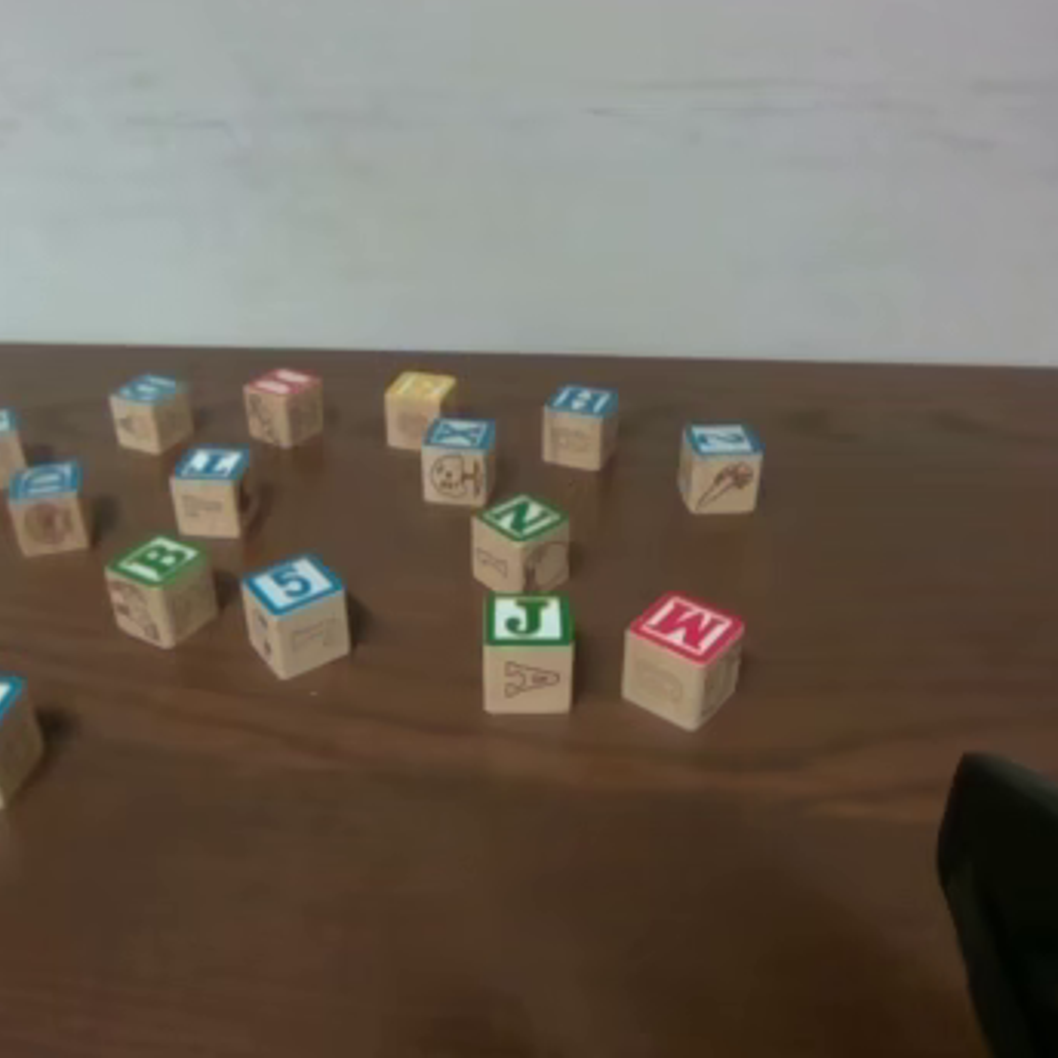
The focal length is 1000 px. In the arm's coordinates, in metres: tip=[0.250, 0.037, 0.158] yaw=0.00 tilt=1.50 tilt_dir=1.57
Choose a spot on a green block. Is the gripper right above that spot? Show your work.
Green block: at (527, 622)
Going straight down, the gripper lands: below the image
Offset right in the image: about 0.032 m
Offset up in the image: about 0.215 m
Image right, in the arm's axes = (cos(yaw), sin(yaw)) = (cos(0.00), sin(0.00)) = (1.000, 0.000)
Image up, in the arm's axes = (-sin(yaw), cos(yaw)) = (0.000, 1.000)
Move = offset right * image right + offset up * image up = 0.032 * (1.000, 0.000) + 0.215 * (0.000, 1.000) = (0.032, 0.215) m
Target = tip + move = (0.250, 0.037) + (0.032, 0.215) = (0.282, 0.252) m
Distance to move = sqrt(0.032^2 + 0.215^2) = 0.217 m
Lined up (within 0.02 m)? 0.217 >= 0.02, so no
